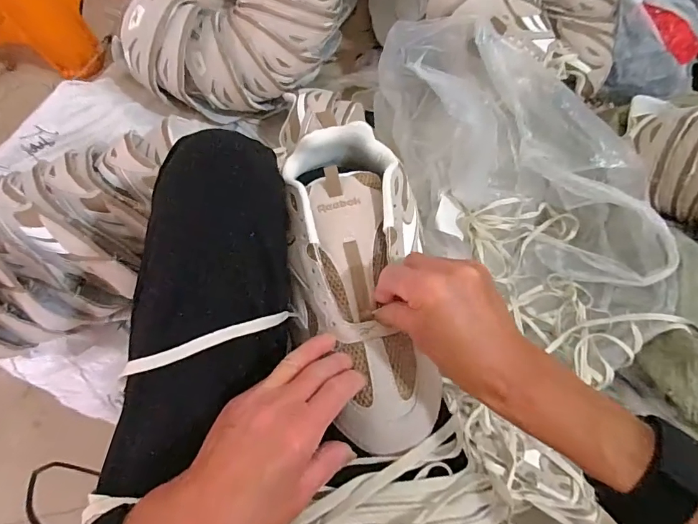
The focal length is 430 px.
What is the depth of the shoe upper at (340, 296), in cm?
34.1
